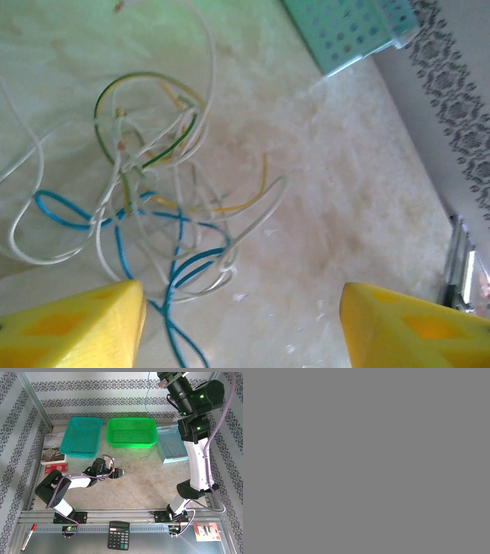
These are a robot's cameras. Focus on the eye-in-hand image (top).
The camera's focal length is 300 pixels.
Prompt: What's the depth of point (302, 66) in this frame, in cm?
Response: Somewhere near 33.3 centimetres.

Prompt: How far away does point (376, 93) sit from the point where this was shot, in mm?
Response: The depth is 479 millimetres.

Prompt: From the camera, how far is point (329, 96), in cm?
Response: Estimated at 35.6 centimetres.

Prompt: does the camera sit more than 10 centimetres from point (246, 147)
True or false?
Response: True

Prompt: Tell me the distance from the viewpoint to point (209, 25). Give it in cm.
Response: About 24.4 centimetres.

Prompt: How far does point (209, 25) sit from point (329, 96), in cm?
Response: It's about 17.4 centimetres.

